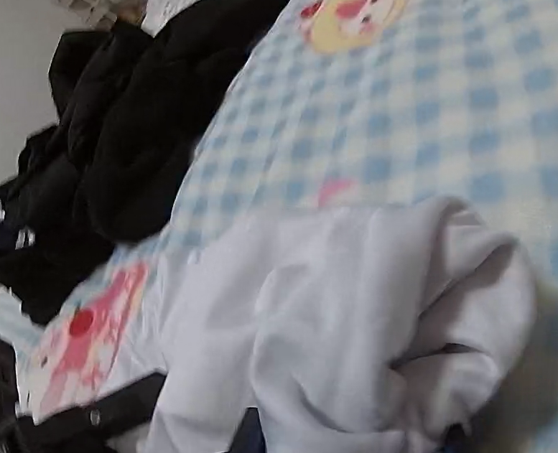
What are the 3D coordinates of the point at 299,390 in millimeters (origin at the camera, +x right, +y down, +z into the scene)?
(4, 37, 97)

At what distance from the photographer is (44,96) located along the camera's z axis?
6.884ft

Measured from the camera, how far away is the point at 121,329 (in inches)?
11.91

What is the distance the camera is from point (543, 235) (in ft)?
0.430

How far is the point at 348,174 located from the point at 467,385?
0.483ft

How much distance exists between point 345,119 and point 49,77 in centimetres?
44.5

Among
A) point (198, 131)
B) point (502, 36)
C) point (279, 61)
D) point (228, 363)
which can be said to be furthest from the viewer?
point (198, 131)

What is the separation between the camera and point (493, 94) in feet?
0.591

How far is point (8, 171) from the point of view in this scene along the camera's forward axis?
1.907 metres

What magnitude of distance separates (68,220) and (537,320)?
403 millimetres

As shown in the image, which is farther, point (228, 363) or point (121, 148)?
point (121, 148)

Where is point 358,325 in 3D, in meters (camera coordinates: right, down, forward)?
(0.017, 0.022, 0.094)

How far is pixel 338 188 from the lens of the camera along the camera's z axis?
0.733 ft

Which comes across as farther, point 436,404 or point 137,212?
point 137,212

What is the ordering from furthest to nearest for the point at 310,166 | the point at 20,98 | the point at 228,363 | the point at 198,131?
the point at 20,98 → the point at 198,131 → the point at 310,166 → the point at 228,363

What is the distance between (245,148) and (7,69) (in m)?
2.351

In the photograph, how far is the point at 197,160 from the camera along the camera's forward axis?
35.3 centimetres

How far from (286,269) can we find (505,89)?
0.137 meters

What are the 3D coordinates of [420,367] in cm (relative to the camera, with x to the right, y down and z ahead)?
(3.3, 3.3, 9.6)

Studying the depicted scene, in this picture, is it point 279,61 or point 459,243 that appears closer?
point 459,243

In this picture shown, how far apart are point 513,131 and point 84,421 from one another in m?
0.217

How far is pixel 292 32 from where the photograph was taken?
371 mm

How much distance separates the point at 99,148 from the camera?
382mm
